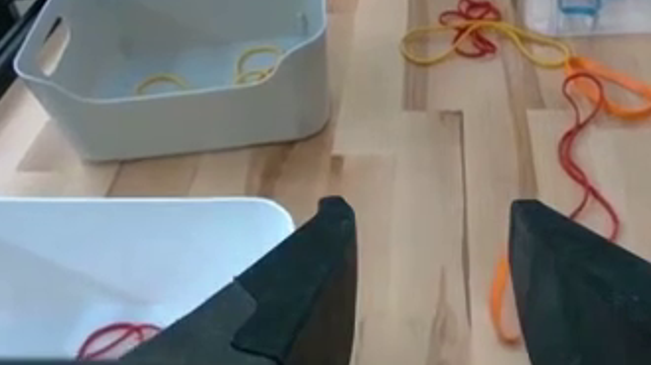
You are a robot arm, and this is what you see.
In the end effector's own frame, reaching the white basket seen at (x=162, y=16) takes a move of 18.1 cm to the left, 4.4 cm down and 40.5 cm forward.
